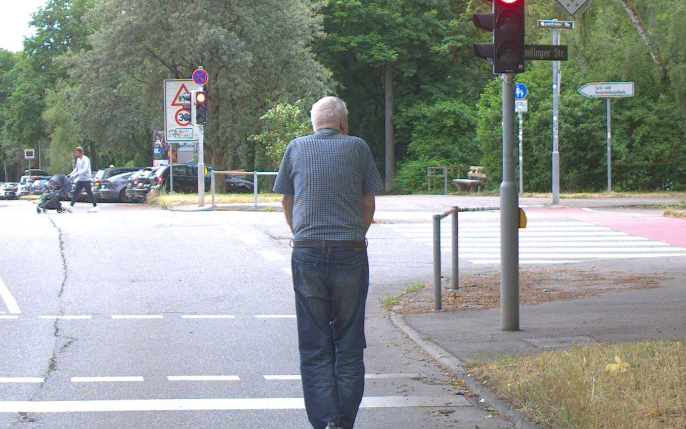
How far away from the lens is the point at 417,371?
13.5m

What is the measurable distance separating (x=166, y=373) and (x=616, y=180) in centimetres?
3591

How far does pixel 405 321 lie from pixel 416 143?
50877 mm

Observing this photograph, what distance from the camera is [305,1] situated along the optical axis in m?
55.4

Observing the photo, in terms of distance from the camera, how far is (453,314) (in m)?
17.8

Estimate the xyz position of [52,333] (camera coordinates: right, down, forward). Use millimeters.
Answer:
(-2634, 1074, 16013)

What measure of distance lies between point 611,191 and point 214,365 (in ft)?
114

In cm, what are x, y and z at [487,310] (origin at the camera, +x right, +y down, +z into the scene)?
(146, 97, 1802)

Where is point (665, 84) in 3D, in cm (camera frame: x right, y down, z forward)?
(877, -351, 4840)

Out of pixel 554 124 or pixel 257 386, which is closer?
pixel 257 386

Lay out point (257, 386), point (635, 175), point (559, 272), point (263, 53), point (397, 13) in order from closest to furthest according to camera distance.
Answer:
point (257, 386), point (559, 272), point (635, 175), point (263, 53), point (397, 13)

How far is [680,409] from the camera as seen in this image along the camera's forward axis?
9.28 metres

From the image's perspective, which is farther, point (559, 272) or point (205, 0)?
point (205, 0)

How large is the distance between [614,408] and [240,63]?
148 feet

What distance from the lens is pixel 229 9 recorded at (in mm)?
54232

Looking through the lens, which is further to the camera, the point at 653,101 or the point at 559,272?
the point at 653,101

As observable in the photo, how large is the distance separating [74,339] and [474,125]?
164 feet

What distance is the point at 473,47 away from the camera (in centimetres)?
6488

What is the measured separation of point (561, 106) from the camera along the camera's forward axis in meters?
47.6

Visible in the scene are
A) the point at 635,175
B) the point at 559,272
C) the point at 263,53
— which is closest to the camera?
the point at 559,272

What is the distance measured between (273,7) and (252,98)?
3888 mm

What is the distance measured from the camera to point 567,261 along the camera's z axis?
1023 inches

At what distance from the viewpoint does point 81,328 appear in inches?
650
